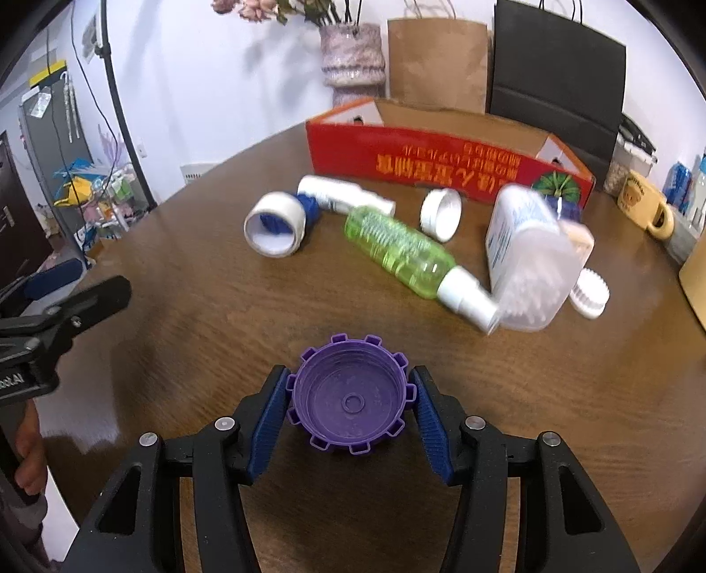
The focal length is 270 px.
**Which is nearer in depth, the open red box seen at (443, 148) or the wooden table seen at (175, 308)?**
wooden table

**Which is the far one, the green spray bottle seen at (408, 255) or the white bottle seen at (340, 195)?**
white bottle

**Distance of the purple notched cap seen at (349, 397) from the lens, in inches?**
4.2

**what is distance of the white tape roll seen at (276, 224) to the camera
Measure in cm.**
20.8

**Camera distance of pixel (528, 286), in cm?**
13.2

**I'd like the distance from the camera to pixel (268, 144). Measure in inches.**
18.2

